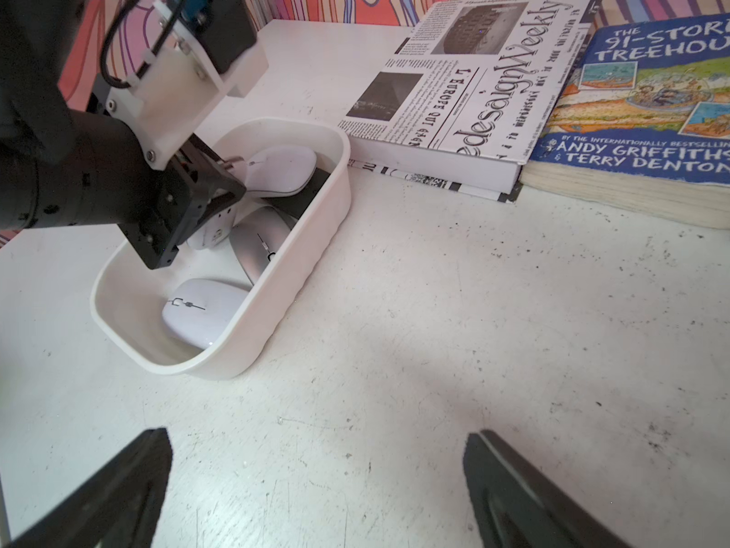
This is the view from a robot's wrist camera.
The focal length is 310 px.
Need to know if the point at (518, 44) is further from the camera than the point at (194, 91). Write 1 for yes and 0 for no.
1
Say the depth of the point at (597, 165). [cm]
25.8cm
Which is nearer to us in this shot, the point at (237, 462) or the point at (629, 30)?
The point at (237, 462)
How much distance separates the camera from the point at (452, 474) in cm?
19.5cm
Tell me how far it is between the point at (20, 275) and the point at (629, 30). [cm]
76.4cm
